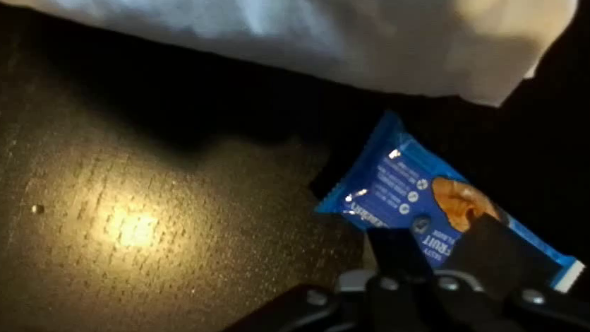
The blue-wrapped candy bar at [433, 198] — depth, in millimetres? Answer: Roughly 217 mm.
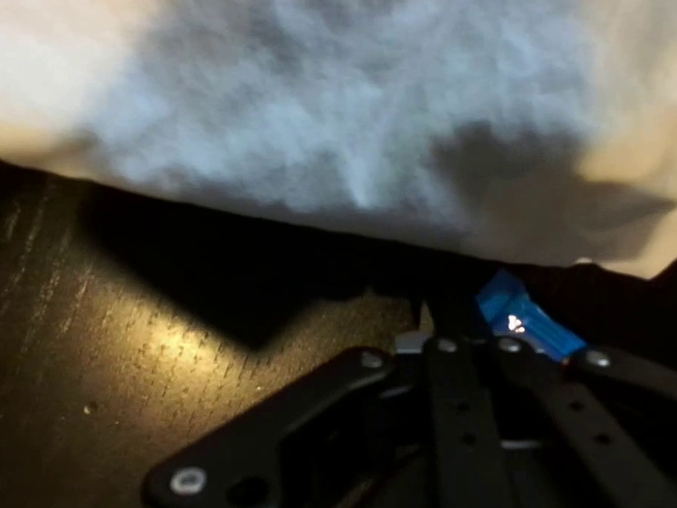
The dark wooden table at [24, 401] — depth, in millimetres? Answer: Roughly 160 mm.
